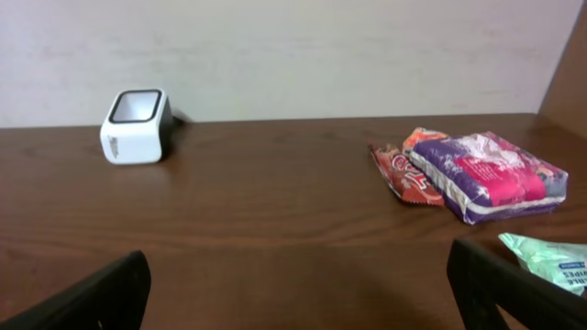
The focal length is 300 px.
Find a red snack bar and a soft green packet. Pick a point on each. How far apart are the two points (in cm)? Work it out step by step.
Red snack bar: at (408, 183), depth: about 36.8 cm
Soft green packet: at (553, 260), depth: about 25.1 cm
Difference in the image plane: about 9.7 cm
Depth difference = 36.8 - 25.1 = 11.7 cm
Distance = sqrt(difference in the image plane^2 + depth difference^2) = sqrt(9.7^2 + 11.7^2) = 15.2 cm
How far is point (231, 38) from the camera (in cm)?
53.3
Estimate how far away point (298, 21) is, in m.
0.524
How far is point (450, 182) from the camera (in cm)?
35.6
